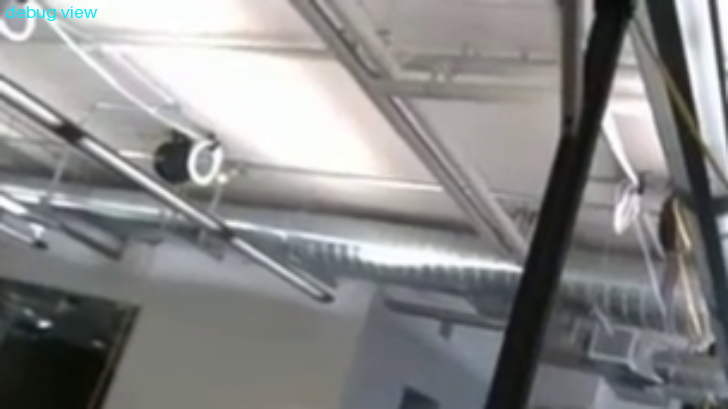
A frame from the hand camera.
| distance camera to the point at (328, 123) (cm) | 456 |
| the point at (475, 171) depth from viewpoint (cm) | 443 |
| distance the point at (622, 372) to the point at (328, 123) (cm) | 254 |
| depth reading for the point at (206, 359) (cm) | 580 |
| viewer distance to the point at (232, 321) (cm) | 590 |
